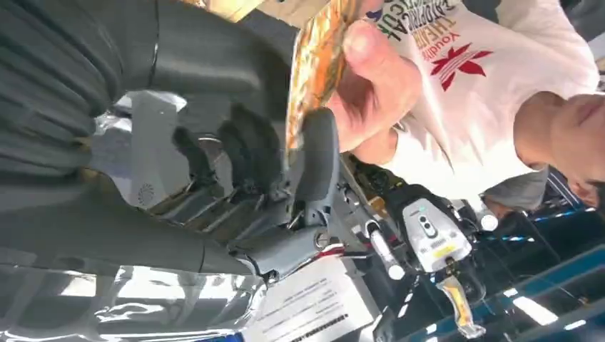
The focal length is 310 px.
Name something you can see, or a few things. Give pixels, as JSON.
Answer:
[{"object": "card", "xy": [314, 68]}]

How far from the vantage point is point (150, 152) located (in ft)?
4.26

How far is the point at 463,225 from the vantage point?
1.79m

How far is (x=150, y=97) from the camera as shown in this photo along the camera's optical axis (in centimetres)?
148.2

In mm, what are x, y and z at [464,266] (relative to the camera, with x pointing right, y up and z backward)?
(913, -529, -1736)

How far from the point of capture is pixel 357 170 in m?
2.12

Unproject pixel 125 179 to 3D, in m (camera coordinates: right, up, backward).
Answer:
(-1.127, -0.040, -1.947)

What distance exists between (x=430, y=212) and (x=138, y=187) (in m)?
1.49

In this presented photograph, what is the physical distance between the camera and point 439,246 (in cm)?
169.1

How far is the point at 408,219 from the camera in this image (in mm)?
1769

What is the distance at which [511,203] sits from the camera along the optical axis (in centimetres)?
196.8

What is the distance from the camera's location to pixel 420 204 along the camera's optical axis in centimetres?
176.4
